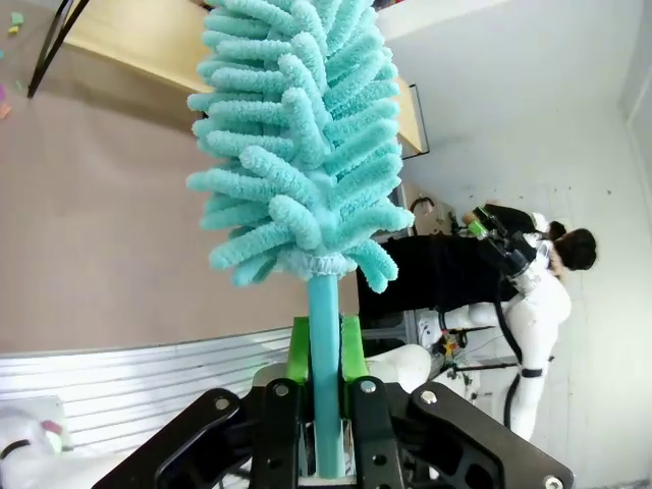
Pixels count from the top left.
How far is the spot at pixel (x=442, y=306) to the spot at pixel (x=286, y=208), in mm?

About 1583 mm, straight-line.

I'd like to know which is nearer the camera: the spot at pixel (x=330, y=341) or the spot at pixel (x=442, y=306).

Pretty sure it's the spot at pixel (x=330, y=341).

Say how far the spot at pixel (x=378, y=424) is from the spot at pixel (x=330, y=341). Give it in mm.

My estimate is 35 mm.

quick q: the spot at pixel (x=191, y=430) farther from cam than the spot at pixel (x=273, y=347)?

No

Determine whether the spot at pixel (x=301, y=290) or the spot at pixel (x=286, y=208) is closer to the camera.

The nearer one is the spot at pixel (x=286, y=208).

